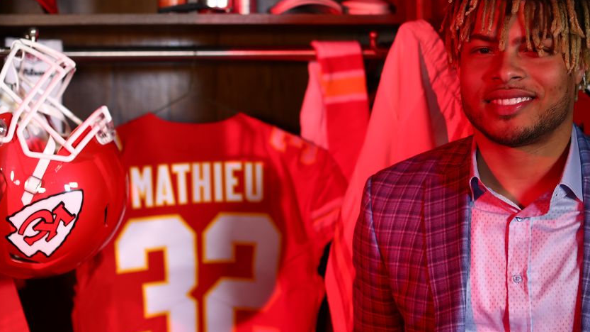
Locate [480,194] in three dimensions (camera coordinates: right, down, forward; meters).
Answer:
(0.28, 0.04, 1.16)

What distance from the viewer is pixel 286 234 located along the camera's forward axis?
1774mm

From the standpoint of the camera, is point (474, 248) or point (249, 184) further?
point (249, 184)

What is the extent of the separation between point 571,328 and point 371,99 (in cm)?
101

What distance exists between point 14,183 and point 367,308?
65 centimetres

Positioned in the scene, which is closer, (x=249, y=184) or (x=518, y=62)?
(x=518, y=62)

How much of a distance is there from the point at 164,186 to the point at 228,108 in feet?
1.34

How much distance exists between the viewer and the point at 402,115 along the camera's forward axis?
154 cm

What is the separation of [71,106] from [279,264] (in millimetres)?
774

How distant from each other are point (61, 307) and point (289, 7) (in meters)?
1.02

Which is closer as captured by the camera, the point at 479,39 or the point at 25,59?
the point at 479,39

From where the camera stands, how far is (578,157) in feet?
3.75

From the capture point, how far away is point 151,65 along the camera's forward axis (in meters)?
2.12

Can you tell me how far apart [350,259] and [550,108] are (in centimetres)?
58

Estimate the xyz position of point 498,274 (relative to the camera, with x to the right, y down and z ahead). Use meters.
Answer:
(0.30, 0.16, 1.12)

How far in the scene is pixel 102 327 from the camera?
5.60 feet

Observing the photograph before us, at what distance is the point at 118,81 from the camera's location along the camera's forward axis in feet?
6.97

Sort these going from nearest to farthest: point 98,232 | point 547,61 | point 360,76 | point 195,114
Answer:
point 547,61, point 98,232, point 360,76, point 195,114

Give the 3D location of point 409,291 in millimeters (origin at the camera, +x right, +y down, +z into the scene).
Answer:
(179, 195, 1185)

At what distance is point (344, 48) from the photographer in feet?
5.74

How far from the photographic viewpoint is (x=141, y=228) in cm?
175

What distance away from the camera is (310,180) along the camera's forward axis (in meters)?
1.76

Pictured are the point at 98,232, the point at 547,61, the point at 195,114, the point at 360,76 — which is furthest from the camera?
the point at 195,114
